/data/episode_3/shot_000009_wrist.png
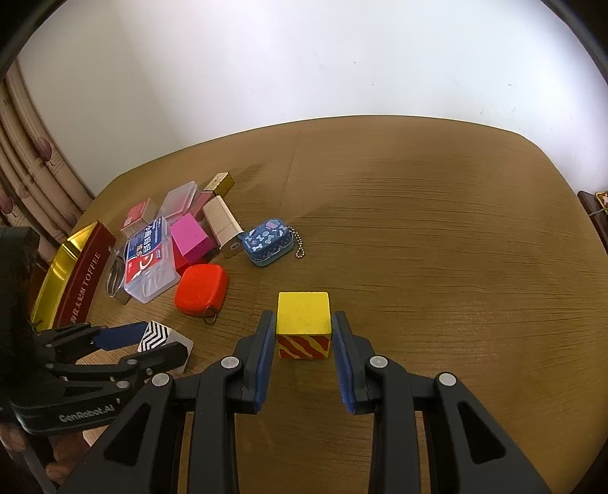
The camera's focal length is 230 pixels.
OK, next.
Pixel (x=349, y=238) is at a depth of 22 centimeters.
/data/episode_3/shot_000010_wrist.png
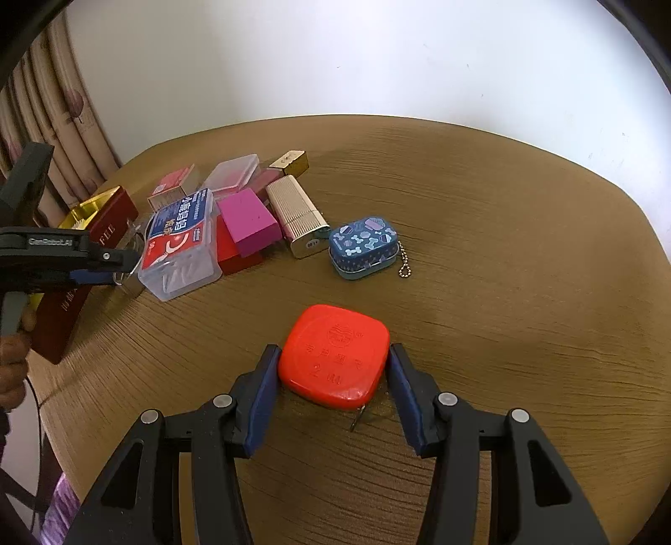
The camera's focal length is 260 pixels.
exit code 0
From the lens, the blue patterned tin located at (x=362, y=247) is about 14 centimeters away.
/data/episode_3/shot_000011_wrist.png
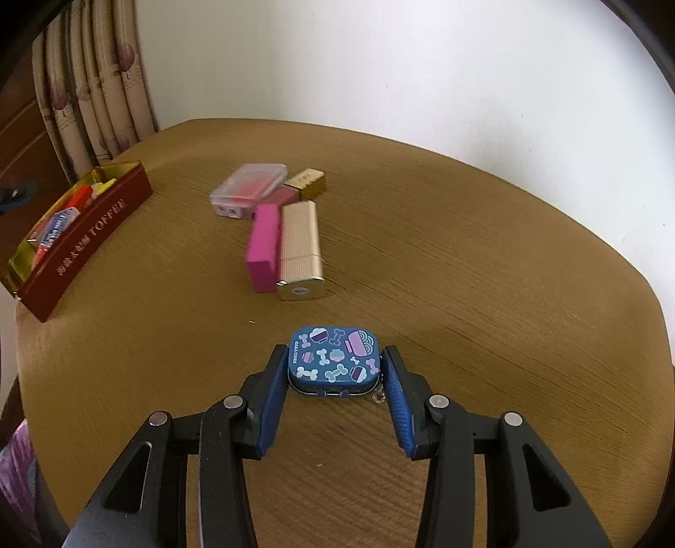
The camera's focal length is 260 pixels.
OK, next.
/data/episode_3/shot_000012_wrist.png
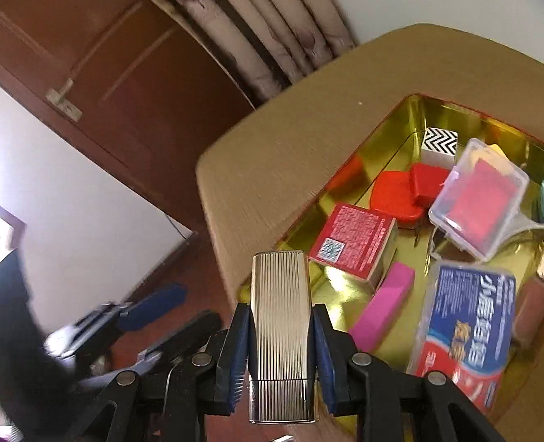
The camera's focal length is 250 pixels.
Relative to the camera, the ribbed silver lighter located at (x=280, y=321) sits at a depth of 10 centimeters.
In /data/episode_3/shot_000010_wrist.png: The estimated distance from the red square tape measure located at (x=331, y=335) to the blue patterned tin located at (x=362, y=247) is 5 centimeters.
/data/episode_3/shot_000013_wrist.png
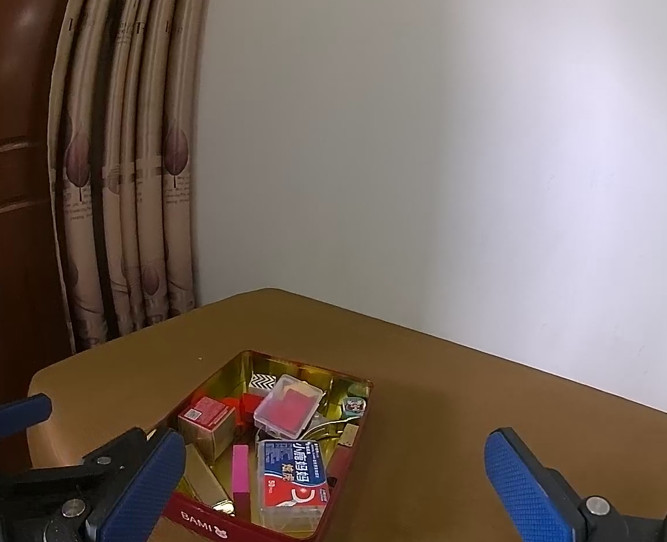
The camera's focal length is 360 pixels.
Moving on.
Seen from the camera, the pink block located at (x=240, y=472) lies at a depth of 28 centimeters.
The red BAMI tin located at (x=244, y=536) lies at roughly 21 centimeters from the camera.
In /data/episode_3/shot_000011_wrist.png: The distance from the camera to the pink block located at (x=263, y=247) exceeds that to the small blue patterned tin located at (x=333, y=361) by 6 centimeters.
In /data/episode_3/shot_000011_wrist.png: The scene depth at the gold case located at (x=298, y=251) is 16 centimeters.
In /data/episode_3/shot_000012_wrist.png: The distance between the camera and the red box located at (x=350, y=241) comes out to 15 centimeters.
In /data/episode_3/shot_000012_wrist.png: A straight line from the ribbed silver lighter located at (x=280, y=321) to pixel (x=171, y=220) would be 121 centimeters long.
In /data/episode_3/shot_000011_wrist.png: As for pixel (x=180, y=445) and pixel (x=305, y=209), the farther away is pixel (x=305, y=209).
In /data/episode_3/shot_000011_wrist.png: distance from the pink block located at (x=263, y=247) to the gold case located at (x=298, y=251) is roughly 2 centimeters
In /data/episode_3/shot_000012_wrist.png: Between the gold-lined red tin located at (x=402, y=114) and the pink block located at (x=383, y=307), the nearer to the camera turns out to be the pink block.
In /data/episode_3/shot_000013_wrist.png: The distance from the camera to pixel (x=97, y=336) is 82 centimeters.
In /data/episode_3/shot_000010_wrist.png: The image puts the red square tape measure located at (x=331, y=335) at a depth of 11 centimeters.
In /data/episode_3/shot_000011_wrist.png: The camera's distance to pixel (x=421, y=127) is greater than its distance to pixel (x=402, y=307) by 19 centimeters.
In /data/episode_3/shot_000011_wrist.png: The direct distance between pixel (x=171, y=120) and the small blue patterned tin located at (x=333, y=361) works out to 102 centimeters.
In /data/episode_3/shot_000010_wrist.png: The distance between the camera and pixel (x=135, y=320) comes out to 16 centimeters.
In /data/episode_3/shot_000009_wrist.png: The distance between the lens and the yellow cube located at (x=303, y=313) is 12 centimeters.
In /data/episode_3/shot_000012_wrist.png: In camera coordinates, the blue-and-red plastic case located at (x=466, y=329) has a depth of 9 centimeters.
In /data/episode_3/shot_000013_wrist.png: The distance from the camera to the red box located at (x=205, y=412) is 33 centimeters.
